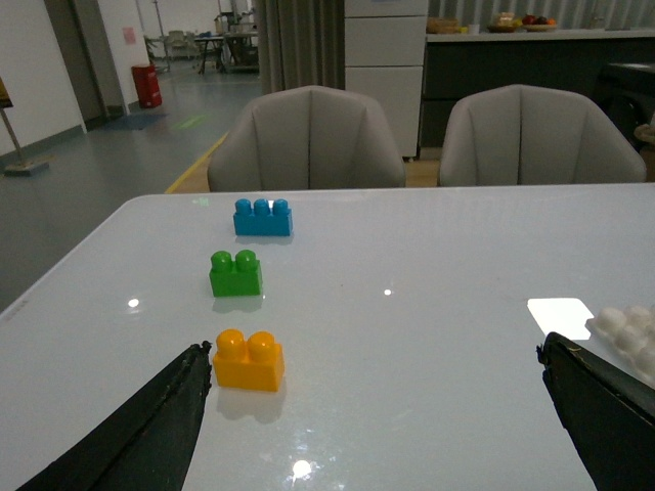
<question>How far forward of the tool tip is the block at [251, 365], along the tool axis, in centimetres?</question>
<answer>The forward distance from the fingertips along the tool axis to the block at [251, 365] is 20.7 cm.</answer>
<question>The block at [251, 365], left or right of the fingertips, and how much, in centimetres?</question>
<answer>The left/right gap between the gripper fingers and the block at [251, 365] measures 8.1 cm to the left.</answer>
